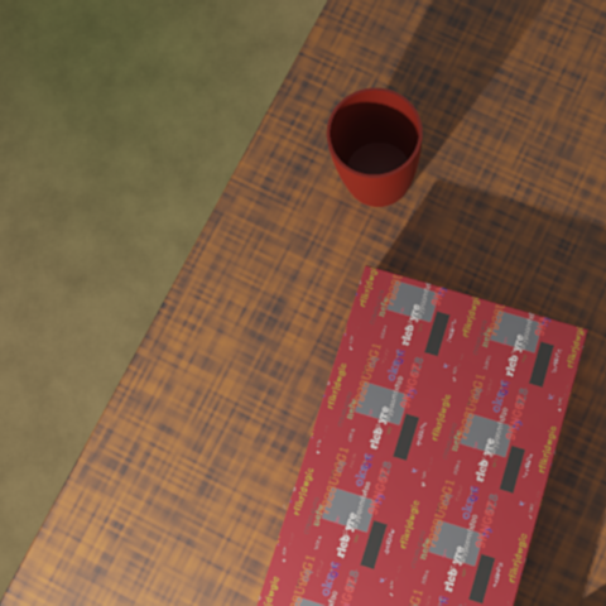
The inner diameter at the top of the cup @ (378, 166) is 0.056 meters.
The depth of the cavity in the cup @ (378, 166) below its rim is 0.075 meters.
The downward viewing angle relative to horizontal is 76 degrees.
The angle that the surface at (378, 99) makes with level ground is 89 degrees.
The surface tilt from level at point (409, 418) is 0 degrees.
